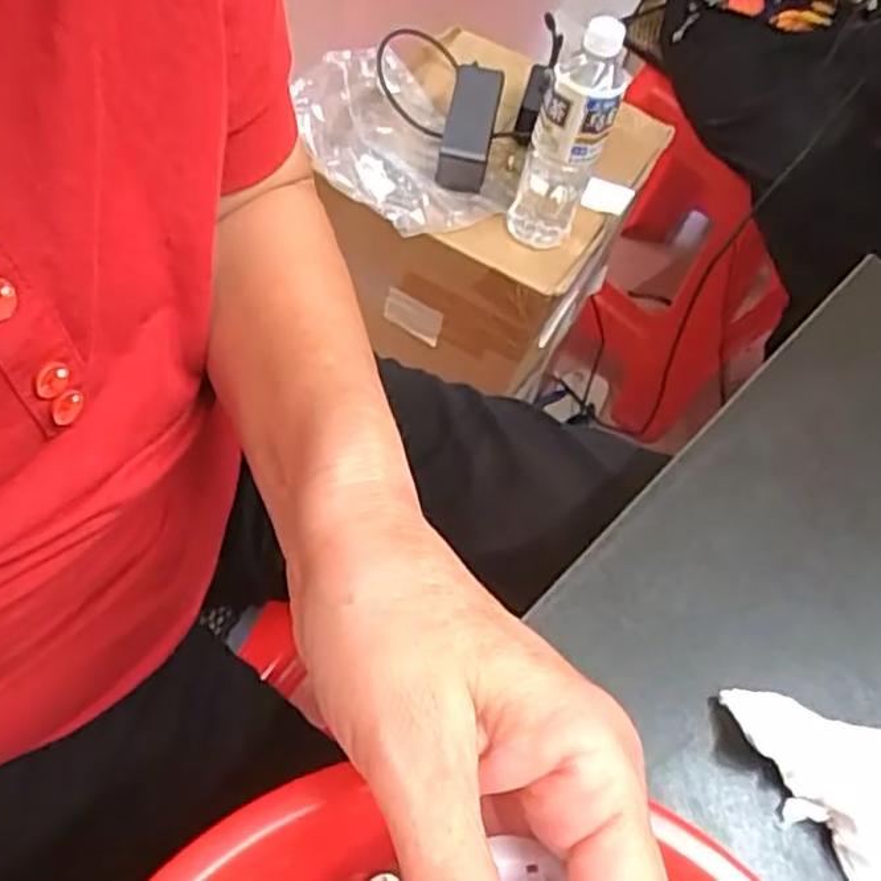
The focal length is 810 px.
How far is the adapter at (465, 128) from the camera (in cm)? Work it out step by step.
Edge pixels: (481, 66), (455, 191)
Real size ≈ 12.9 cm
Size in the image = √((481 − 455)² + (191 − 66)²) = 128 px
Depth = focal length × real size ÷ size in the image = 810 × 12.9 ÷ 128 = 81.6 cm
